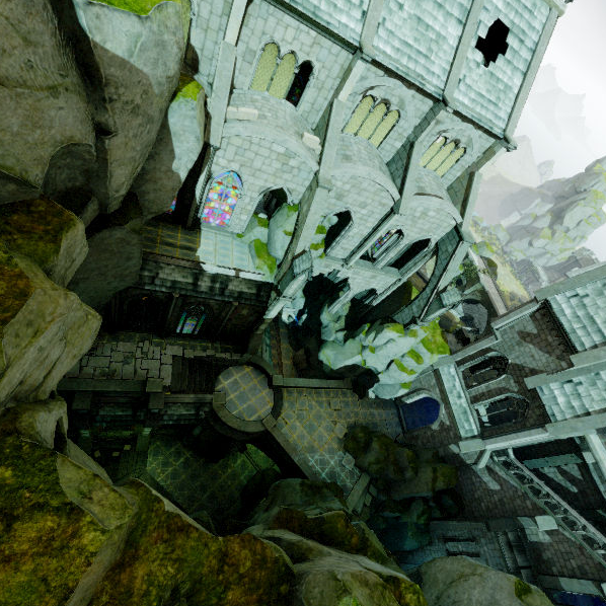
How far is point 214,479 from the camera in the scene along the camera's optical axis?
94.1 ft

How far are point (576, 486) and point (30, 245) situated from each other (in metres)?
31.9

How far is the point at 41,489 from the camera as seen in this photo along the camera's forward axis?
19.8 feet

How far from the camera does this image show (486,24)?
1816cm

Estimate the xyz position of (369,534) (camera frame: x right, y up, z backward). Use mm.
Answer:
(3289, -11409, -15845)

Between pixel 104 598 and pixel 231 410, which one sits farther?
pixel 231 410

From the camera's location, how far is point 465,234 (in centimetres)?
2260

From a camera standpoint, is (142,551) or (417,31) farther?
(417,31)

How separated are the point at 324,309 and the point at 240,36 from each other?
71.9 feet

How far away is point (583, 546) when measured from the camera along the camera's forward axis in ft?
61.9

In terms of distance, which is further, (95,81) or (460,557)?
(460,557)

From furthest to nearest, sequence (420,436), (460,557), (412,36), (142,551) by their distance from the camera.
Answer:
(420,436), (412,36), (460,557), (142,551)

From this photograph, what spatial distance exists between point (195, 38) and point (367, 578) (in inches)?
834

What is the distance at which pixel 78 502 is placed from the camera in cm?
629

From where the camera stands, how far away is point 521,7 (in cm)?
1857

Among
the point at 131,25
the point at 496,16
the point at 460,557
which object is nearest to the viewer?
the point at 131,25

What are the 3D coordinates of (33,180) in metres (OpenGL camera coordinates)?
(-6.47, 2.94, -7.98)

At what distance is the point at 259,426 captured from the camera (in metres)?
24.2

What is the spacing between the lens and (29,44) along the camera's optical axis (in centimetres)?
666

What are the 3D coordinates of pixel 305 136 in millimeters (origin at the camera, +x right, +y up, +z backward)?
(154, 8752, -17069)

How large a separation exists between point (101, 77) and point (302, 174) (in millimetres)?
11527

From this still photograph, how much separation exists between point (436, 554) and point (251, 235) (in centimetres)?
2937

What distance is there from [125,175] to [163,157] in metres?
2.00
